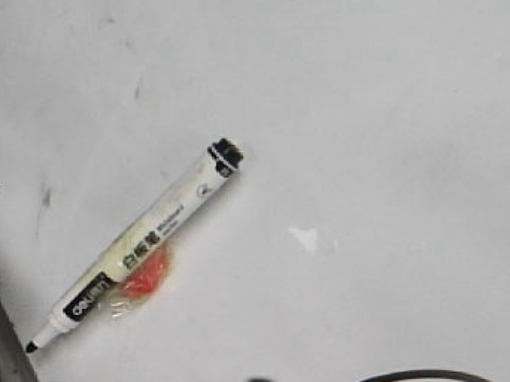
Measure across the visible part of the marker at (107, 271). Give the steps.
Physical size ≈ 13.6 cm
Edges: (27, 351), (234, 147)
Size in pixels = √((234 - 27)² + (351 - 147)²) = 291 px
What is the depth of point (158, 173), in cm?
35.0
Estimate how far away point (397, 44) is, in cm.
29.5
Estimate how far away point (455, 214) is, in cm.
26.7
